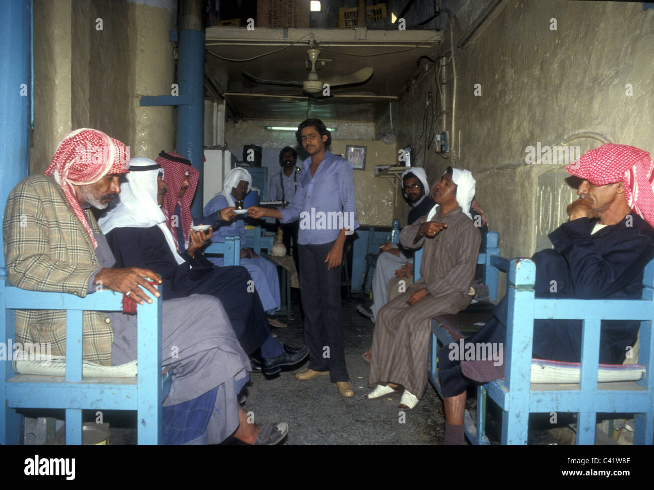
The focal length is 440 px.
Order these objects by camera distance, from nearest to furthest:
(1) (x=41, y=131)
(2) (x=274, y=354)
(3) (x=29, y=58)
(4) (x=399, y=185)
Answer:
(3) (x=29, y=58) < (1) (x=41, y=131) < (2) (x=274, y=354) < (4) (x=399, y=185)

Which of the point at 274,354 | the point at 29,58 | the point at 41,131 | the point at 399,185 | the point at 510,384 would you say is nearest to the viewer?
the point at 510,384

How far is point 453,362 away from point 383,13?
5.59 m

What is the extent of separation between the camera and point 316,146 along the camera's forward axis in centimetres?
318

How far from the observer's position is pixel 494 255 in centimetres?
303

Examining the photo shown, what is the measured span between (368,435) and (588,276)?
153 cm

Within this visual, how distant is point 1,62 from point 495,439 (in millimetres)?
3057

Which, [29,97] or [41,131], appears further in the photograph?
[41,131]

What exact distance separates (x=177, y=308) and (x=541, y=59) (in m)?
2.72

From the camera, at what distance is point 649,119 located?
1.93 m

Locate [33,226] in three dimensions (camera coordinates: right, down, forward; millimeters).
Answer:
(-1128, -71, 1689)

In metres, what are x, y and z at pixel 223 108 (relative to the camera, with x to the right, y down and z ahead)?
(-1.85, -2.45, 7.89)

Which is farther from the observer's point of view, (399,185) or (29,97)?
(399,185)

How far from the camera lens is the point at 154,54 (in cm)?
491

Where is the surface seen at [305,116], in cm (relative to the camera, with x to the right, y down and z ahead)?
(-48, -284, 966)

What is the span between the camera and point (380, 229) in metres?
7.25

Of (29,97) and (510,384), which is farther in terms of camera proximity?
(29,97)

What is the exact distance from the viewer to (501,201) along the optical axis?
11.6ft

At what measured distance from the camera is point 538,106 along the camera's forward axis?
2.93 metres

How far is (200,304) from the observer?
198 centimetres

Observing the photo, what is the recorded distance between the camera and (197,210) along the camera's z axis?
5.40 meters

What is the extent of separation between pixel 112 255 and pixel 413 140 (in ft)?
17.5

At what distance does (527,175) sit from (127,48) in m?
4.10
